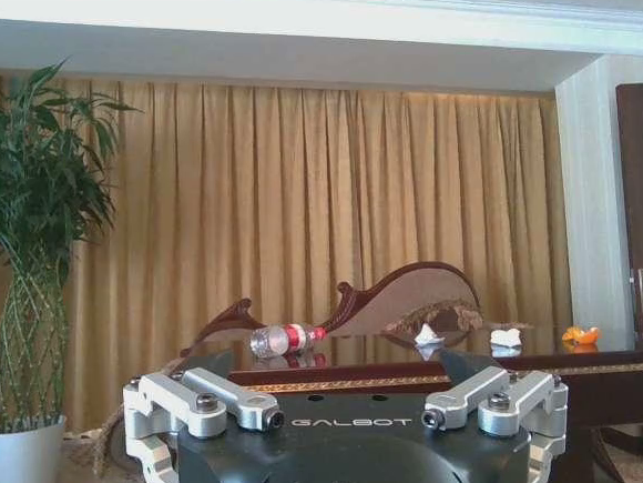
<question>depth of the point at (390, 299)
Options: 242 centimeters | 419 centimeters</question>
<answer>242 centimeters</answer>
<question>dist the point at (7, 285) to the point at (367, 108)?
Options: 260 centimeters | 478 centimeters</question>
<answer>260 centimeters</answer>
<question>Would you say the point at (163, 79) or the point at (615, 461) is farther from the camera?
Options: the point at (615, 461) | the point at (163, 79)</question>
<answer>the point at (163, 79)</answer>
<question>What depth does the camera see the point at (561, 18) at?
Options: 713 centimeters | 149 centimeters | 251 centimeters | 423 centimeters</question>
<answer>251 centimeters</answer>
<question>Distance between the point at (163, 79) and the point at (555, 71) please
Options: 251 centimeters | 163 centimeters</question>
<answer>251 centimeters</answer>
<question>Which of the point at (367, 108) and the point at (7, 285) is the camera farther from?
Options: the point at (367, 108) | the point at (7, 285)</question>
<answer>the point at (367, 108)</answer>
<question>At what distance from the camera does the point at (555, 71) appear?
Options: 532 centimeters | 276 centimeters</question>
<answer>276 centimeters</answer>
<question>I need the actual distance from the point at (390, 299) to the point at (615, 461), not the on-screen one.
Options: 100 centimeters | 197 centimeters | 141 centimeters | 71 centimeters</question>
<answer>141 centimeters</answer>
